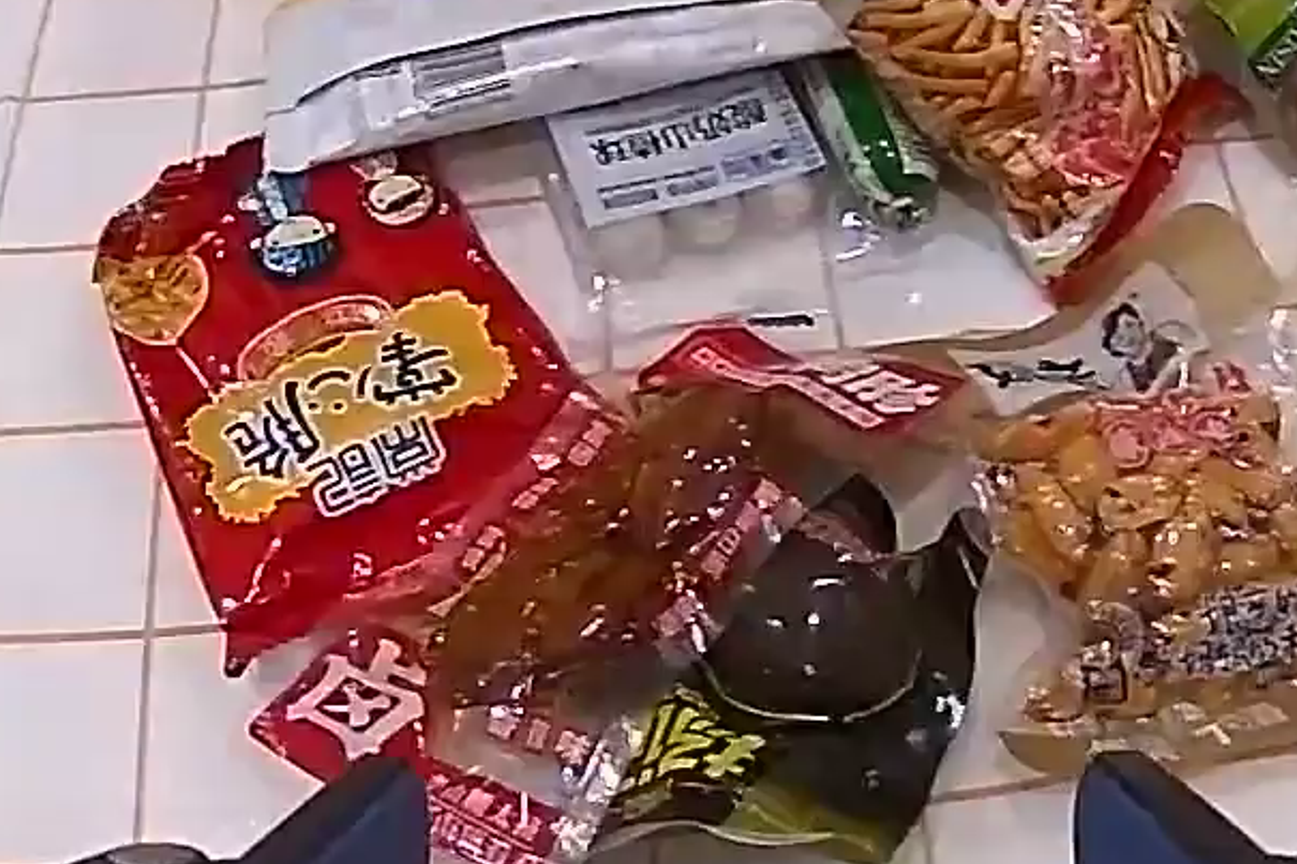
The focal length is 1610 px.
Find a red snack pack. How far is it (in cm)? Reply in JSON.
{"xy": [341, 380], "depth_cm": 30.3}
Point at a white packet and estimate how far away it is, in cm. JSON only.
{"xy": [616, 13], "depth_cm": 34.5}
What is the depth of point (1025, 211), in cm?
33.2
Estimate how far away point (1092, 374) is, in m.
0.321
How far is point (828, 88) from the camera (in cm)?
34.7
